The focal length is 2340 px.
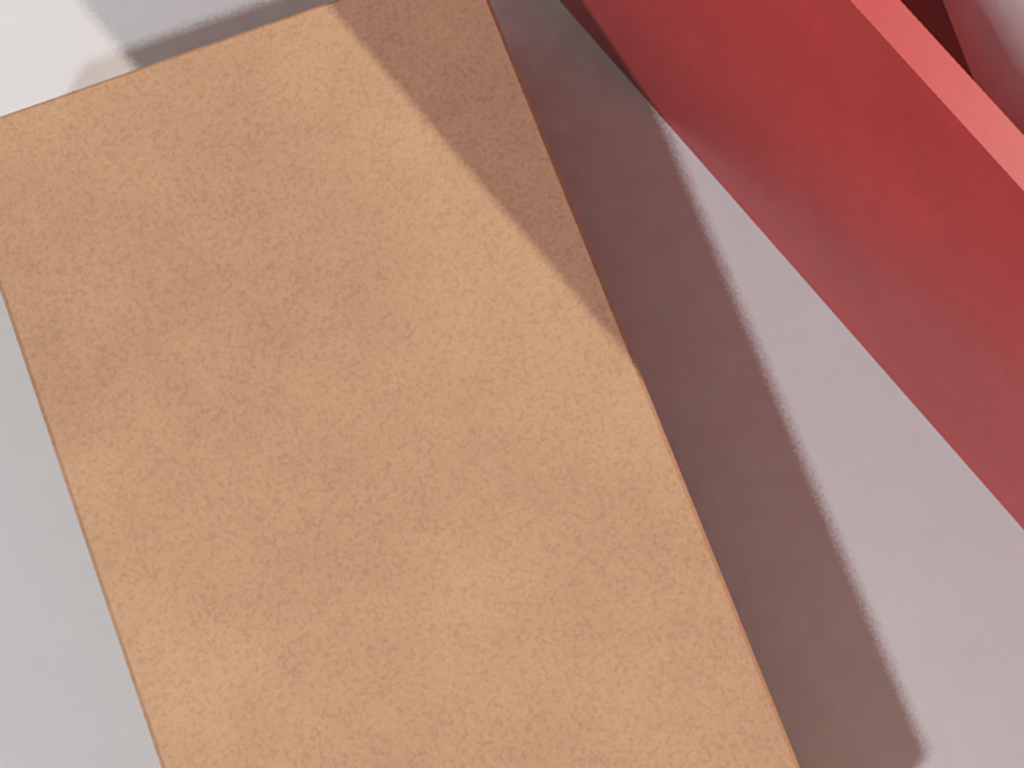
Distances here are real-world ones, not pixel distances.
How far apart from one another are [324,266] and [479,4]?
5.9 cm

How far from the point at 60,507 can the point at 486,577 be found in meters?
0.100

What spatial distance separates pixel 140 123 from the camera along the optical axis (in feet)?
1.443

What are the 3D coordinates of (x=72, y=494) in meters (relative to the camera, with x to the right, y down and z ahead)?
(-0.079, 0.020, 0.422)

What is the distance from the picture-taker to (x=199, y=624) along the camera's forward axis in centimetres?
41.6

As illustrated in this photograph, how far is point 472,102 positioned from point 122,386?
3.32 inches

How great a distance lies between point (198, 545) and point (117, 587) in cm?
1.6

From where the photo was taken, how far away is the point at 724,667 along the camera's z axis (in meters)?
0.415

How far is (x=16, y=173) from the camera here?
0.437 metres

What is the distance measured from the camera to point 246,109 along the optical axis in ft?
1.445

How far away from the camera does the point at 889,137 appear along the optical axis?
0.391 metres

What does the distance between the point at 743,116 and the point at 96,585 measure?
0.157 m

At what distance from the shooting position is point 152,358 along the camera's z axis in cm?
42.8

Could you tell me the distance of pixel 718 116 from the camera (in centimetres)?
45.9

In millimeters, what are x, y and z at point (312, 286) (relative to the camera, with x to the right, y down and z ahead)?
(-37, -18, 432)

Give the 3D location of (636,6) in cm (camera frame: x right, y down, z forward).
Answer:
(2.4, -7.4, 45.6)

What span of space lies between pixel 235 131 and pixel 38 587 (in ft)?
0.330

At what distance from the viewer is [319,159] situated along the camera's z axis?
438mm
